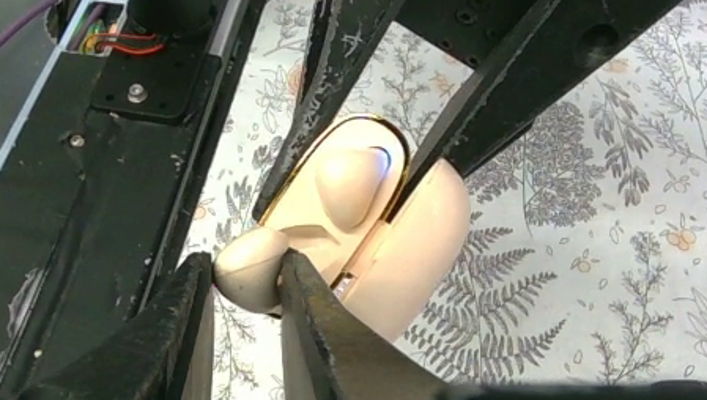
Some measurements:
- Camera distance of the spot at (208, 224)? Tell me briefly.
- About 42.9 cm from the camera.
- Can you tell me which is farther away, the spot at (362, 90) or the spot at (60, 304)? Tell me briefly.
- Probably the spot at (362, 90).
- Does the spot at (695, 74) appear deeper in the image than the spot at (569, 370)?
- Yes
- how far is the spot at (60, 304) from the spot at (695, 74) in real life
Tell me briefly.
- About 47.0 cm apart.
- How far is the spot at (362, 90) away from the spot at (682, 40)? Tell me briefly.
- Estimated: 24.8 cm.
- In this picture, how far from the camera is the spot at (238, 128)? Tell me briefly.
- It's roughly 47.2 cm from the lens.
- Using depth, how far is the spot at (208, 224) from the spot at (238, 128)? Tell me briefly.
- approx 8.0 cm
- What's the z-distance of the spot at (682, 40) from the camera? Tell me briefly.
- 55.0 cm, roughly.
